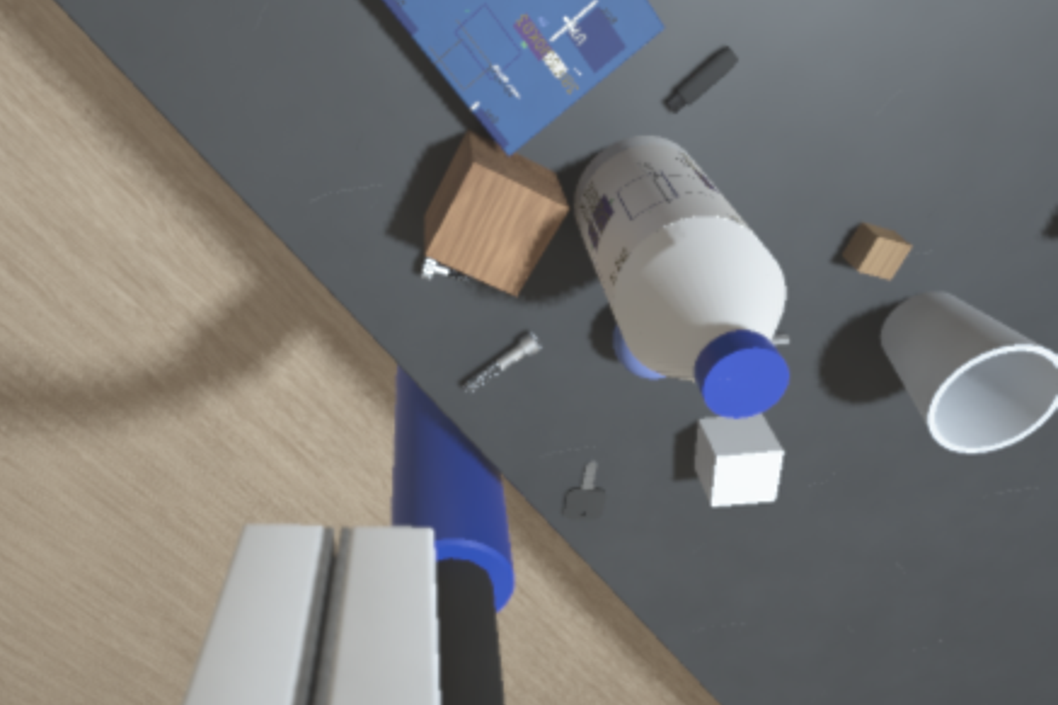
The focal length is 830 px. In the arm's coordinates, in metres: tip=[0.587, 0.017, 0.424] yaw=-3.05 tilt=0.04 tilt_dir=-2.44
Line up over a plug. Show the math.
Plug: at (703, 78)
Spot straight below the gripper: (399, 10)
Gap right in the picture ≈ 0.146 m
Gap up in the picture ≈ -0.031 m
Picture right, in the arm's axes = (cos(yaw), sin(yaw)) = (cos(-3.05), sin(-3.05)) = (-0.996, -0.091)
Picture up, in the arm's axes = (-sin(yaw), cos(yaw)) = (0.091, -0.996)
Move = gap right × picture right + gap up × picture up = 0.146 × (-0.996, -0.091) + (-0.031) × (0.091, -0.996) = (-0.148, 0.018) m
New position = tip + move = (0.587, 0.017) + (-0.148, 0.018) = (0.439, 0.035) m
Length of the move = √((-0.148)² + 0.018²) = 0.149 m
Lined up before moving (within 0.02 m)? 0.149 ≥ 0.02, so no
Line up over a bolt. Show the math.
Bolt: at (441, 270)
Spot straight below the gripper: (399, 10)
Gap right in the picture ≈ 0.022 m
Gap up in the picture ≈ -0.133 m
Picture right, in the arm's axes = (cos(yaw), sin(yaw)) = (cos(-3.05), sin(-3.05)) = (-0.996, -0.091)
Picture up, in the arm's axes = (-sin(yaw), cos(yaw)) = (0.091, -0.996)
Move = gap right × picture right + gap up × picture up = 0.022 × (-0.996, -0.091) + (-0.133) × (0.091, -0.996) = (-0.034, 0.130) m
New position = tip + move = (0.587, 0.017) + (-0.034, 0.130) = (0.553, 0.147) m
Length of the move = √((-0.034)² + 0.130²) = 0.134 m
Lined up before moving (within 0.02 m)? 0.134 ≥ 0.02, so no
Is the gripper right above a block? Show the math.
Block: at (877, 250)
Spot straight below the gripper: (399, 10)
Gap right in the picture ≈ 0.254 m
Gap up in the picture ≈ -0.114 m
Picture right, in the arm's axes = (cos(yaw), sin(yaw)) = (cos(-3.05), sin(-3.05)) = (-0.996, -0.091)
Picture up, in the arm's axes = (-sin(yaw), cos(yaw)) = (0.091, -0.996)
Move = gap right × picture right + gap up × picture up = 0.254 × (-0.996, -0.091) + (-0.114) × (0.091, -0.996) = (-0.263, 0.090) m
New position = tip + move = (0.587, 0.017) + (-0.263, 0.090) = (0.324, 0.107) m
Length of the move = √((-0.263)² + 0.090²) = 0.278 m
Lined up (within 0.02 m)? 0.278 ≥ 0.02, so no
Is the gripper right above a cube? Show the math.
Cube: at (492, 214)
Spot straight below the gripper: (399, 10)
Gap right in the picture ≈ 0.043 m
Gap up in the picture ≈ -0.084 m
Picture right, in the arm's axes = (cos(yaw), sin(yaw)) = (cos(-3.05), sin(-3.05)) = (-0.996, -0.091)
Picture up, in the arm's axes = (-sin(yaw), cos(yaw)) = (0.091, -0.996)
Move = gap right × picture right + gap up × picture up = 0.043 × (-0.996, -0.091) + (-0.084) × (0.091, -0.996) = (-0.050, 0.080) m
New position = tip + move = (0.587, 0.017) + (-0.050, 0.080) = (0.537, 0.097) m
Length of the move = √((-0.050)² + 0.080²) = 0.094 m
Lined up (within 0.02 m)? 0.094 ≥ 0.02, so no
